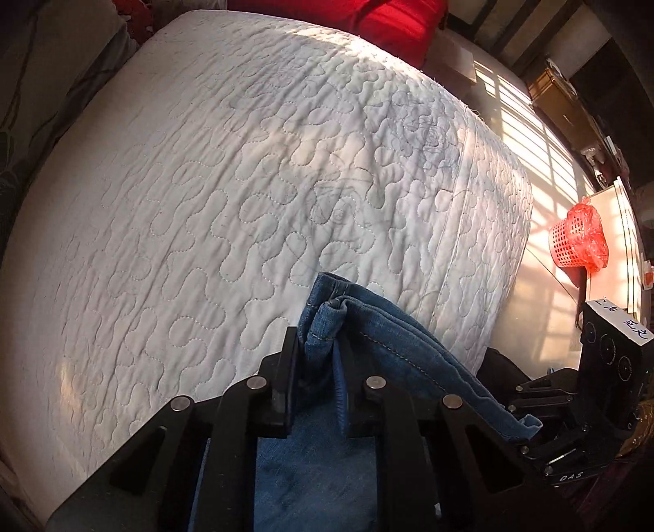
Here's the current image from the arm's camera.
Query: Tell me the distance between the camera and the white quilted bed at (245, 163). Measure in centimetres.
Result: About 23 centimeters.
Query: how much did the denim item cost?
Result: i can't tell what the denim cost from a photo.
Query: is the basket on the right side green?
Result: no, it's red
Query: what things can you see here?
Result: there's a white quilted mattress, blue denim held in black gripper jaws, some red fabric, a red basket with a plastic bag, and some furniture on a sunlit floor.
